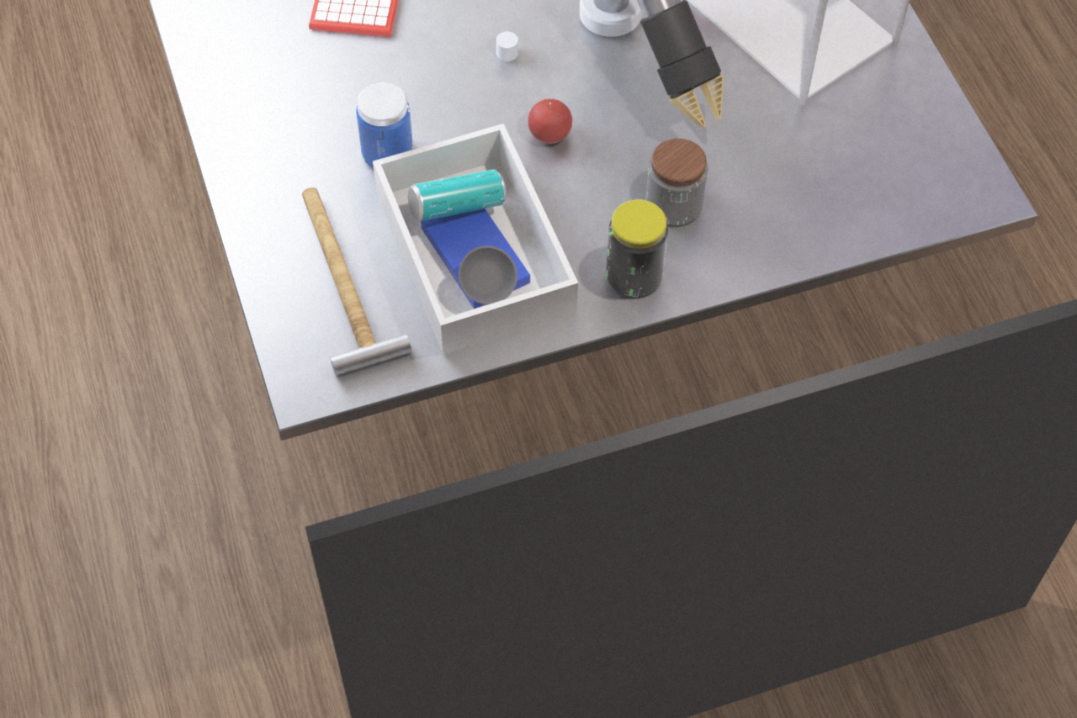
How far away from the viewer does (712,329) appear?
3.351 metres

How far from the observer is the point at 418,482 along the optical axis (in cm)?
317.6

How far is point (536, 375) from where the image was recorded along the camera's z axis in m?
3.295

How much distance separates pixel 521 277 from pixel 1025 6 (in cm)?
179.3

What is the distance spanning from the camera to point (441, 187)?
8.215ft

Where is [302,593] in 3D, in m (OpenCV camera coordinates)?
(-0.409, 0.406, 3.060)

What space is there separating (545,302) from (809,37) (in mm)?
673

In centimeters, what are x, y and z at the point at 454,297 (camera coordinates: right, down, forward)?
(-11.9, -8.8, 250.7)

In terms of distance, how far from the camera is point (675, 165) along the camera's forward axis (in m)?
2.502

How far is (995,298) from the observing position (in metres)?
3.391

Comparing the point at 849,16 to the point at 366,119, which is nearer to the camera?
the point at 366,119

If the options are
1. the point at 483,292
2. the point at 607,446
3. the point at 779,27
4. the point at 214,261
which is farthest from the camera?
the point at 214,261

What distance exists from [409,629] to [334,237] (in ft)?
1.968

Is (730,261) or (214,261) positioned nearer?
(730,261)

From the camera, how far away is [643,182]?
103.14 inches

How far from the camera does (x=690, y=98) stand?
2.533 m

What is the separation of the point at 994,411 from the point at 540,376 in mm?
1147
